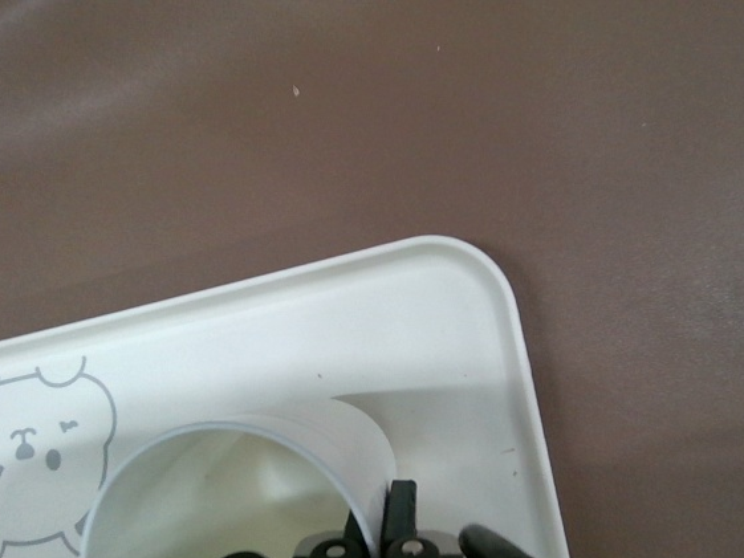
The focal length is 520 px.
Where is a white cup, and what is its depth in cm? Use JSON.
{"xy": [253, 483], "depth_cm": 19.2}
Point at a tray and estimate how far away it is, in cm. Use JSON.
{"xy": [402, 330], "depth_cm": 20.4}
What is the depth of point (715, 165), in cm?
18.7
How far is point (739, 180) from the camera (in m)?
0.185
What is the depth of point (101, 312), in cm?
23.9
